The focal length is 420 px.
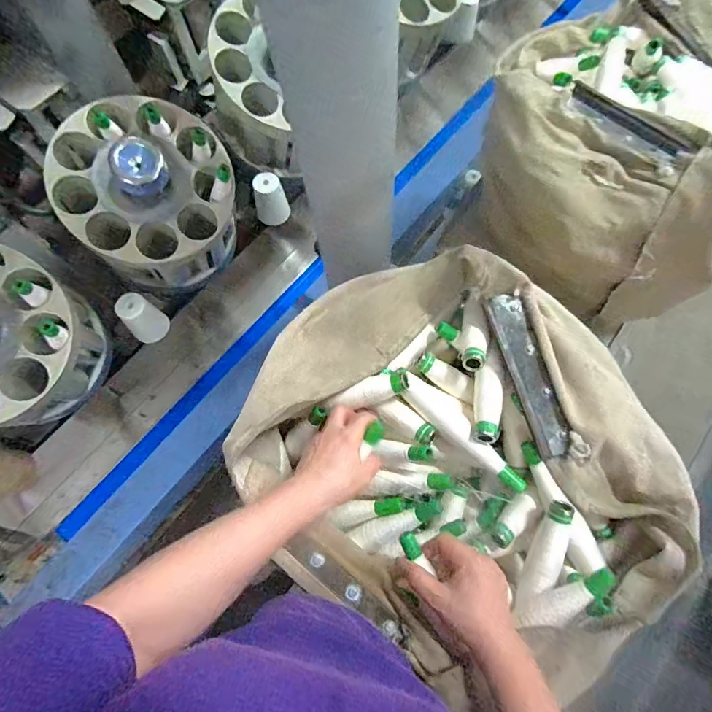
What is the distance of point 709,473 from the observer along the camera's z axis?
3.998 feet

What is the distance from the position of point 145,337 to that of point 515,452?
577 millimetres

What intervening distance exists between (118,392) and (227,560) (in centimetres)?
83.0

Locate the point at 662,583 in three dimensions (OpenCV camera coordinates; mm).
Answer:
(299, 223, 404)

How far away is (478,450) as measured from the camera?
0.479m

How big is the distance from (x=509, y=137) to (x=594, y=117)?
0.366 feet

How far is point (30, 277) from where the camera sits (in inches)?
21.36

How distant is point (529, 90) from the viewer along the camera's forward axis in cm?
60.3

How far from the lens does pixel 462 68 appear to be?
4.401 feet

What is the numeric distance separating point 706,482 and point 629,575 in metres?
1.118

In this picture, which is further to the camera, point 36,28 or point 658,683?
point 658,683

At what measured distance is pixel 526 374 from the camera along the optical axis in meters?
0.481

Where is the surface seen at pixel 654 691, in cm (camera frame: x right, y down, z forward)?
(75.7, 85.3, 104.4)

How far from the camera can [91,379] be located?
67.4 centimetres

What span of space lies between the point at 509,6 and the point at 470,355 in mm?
1566

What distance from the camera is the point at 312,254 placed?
47.83 inches

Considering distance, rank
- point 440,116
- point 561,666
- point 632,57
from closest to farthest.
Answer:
point 561,666 → point 632,57 → point 440,116

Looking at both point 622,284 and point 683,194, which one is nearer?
point 683,194

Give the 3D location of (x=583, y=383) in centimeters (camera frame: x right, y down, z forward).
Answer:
(24.9, 3.0, 45.9)

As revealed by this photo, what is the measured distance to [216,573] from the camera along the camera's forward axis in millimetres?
334

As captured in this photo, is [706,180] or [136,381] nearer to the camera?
[706,180]

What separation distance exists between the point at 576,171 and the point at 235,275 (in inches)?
32.55

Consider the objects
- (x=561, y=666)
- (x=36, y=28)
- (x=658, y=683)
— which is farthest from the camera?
(x=658, y=683)
